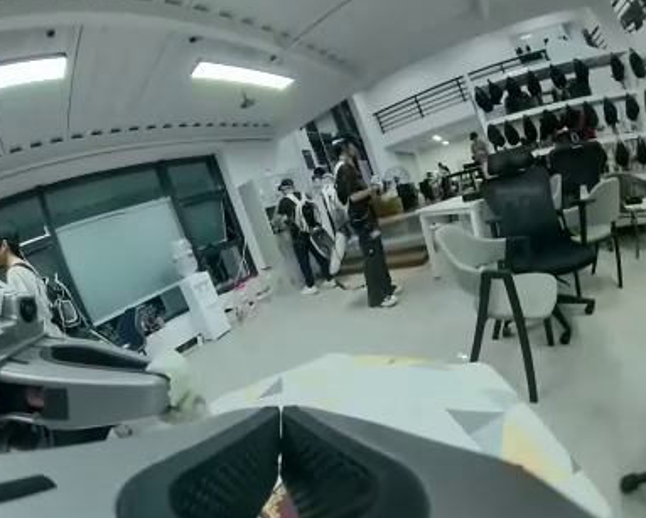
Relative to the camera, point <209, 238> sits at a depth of 383.0cm.
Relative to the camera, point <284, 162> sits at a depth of 466.1cm.
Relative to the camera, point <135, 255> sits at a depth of 277.3cm.
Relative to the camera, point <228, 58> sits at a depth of 215.0cm.
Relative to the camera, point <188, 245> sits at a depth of 282.5cm.
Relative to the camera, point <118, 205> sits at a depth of 273.4cm.
